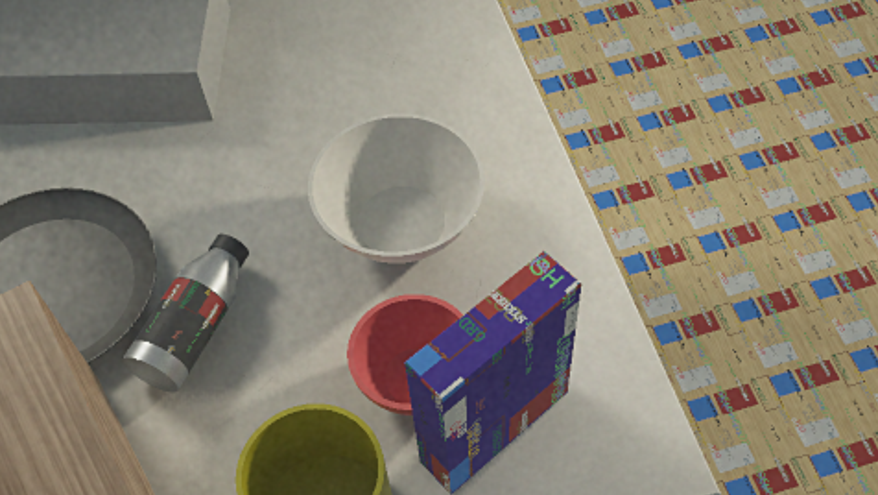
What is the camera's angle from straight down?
about 33°
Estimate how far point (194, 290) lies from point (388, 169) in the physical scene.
about 20.0 cm
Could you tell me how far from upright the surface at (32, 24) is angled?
about 90°
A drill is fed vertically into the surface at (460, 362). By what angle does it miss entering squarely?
about 0°
